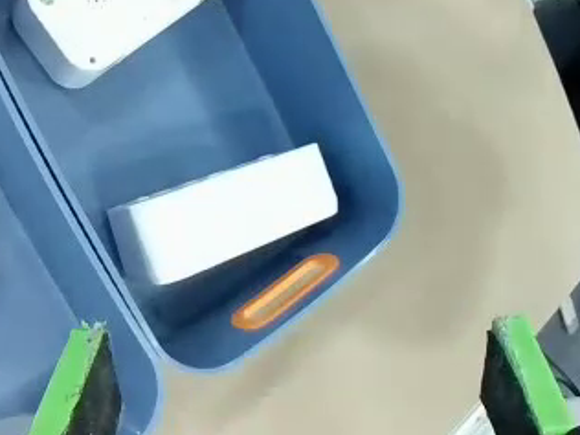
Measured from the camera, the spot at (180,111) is 0.43 meters away.
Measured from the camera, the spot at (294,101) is 0.45 meters away.
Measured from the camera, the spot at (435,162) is 0.53 meters away.
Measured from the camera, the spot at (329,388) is 0.48 meters away.
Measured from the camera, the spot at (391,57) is 0.52 meters away.
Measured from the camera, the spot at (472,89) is 0.55 meters away.
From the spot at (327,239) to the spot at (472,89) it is 0.20 meters.
